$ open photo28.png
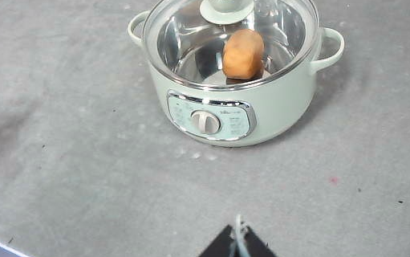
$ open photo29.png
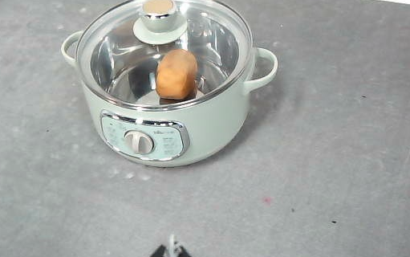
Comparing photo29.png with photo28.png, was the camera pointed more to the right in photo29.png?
Yes.

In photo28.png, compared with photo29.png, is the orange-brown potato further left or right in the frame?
Right.

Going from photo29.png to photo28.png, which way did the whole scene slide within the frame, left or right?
Right.

